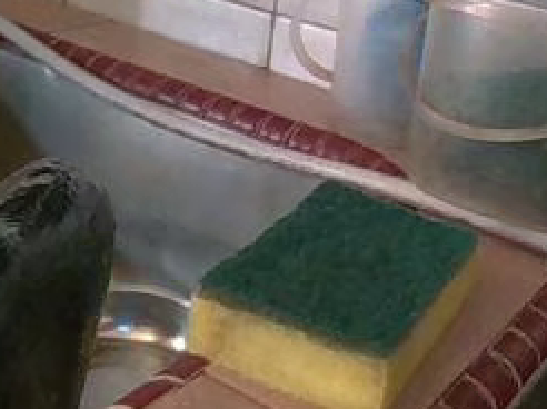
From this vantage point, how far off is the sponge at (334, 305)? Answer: The depth at the sponge at (334, 305) is 27.1 cm.
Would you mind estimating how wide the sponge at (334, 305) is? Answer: Width-wise, the sponge at (334, 305) comes in at 7.1 cm.
